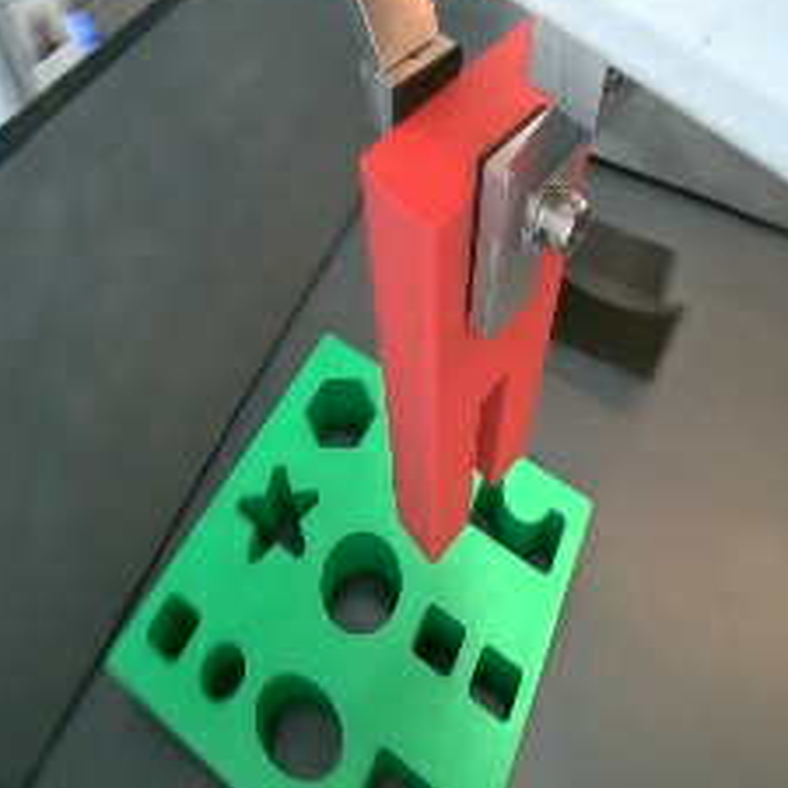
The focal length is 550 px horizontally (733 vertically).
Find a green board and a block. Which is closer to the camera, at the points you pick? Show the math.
Green board: at (299, 642), depth ≈ 33.6 cm
Block: at (460, 401), depth ≈ 16.6 cm
Compare the depths: 16.6 < 33.6
Answer: block
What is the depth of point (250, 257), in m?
0.490
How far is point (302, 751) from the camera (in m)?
0.349
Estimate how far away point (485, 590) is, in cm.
35.7
